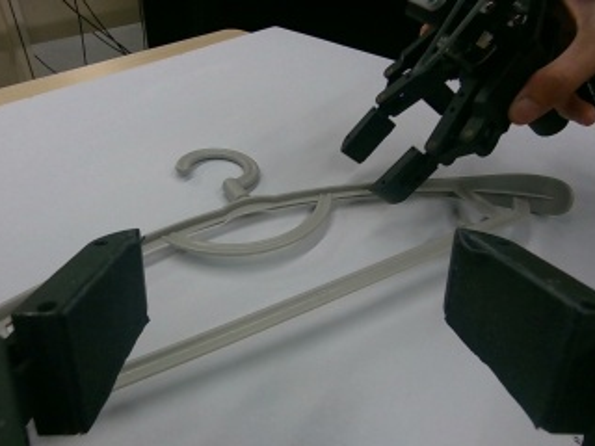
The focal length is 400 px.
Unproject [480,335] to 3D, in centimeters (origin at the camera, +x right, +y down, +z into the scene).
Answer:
(3.9, 2.4, 9.0)

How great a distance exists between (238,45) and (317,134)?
0.842ft

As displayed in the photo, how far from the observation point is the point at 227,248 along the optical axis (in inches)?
9.46

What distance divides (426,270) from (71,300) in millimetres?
230

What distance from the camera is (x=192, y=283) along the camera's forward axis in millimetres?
227

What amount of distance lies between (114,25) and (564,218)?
175.7cm

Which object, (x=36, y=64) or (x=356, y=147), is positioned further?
(x=36, y=64)

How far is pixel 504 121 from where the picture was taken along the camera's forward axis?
0.232 meters

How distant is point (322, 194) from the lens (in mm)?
298

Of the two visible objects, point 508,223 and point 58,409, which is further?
point 508,223

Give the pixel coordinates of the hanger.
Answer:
(279,244)

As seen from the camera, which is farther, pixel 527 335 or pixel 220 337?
pixel 220 337

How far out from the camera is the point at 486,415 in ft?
0.630

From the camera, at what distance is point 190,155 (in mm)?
318

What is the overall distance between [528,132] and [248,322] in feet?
1.192

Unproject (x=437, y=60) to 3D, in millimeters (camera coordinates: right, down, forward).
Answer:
(86, -101, 256)

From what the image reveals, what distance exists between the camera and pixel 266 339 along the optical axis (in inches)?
8.12

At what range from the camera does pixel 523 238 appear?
11.61 inches
